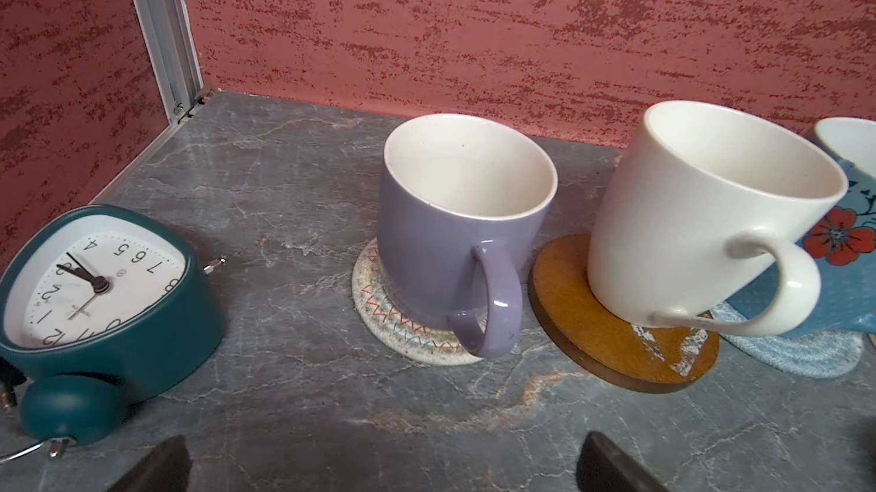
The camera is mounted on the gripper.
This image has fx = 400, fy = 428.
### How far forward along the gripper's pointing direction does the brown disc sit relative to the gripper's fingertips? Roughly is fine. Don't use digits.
Ten centimetres

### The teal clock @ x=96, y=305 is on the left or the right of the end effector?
Left

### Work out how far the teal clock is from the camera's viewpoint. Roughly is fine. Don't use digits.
Eighteen centimetres

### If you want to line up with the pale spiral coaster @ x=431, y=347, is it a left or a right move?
Right

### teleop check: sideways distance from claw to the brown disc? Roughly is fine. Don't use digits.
Right: fourteen centimetres

